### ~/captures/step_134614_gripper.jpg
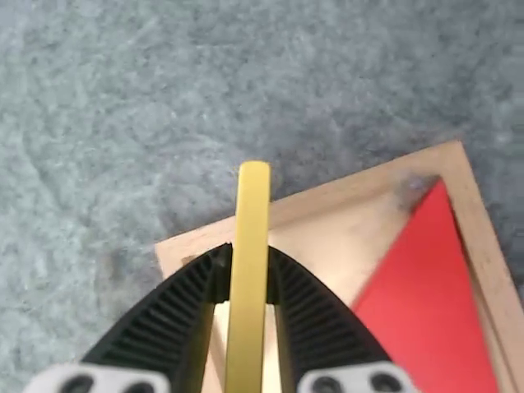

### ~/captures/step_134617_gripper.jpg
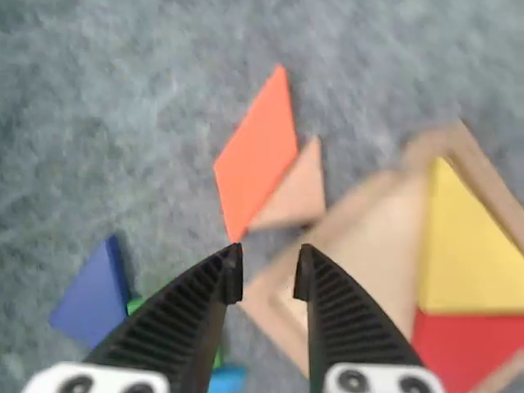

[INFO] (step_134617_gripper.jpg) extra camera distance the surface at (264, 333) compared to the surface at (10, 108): 26 mm
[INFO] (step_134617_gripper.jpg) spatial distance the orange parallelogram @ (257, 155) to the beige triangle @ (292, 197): 24 mm
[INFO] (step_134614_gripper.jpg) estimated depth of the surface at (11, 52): 186 mm
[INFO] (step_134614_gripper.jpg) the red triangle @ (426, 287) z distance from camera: 132 mm
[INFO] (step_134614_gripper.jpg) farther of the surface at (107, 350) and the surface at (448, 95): the surface at (448, 95)
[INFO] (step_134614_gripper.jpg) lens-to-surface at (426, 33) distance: 131 mm
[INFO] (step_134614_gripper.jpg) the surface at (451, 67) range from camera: 129 mm
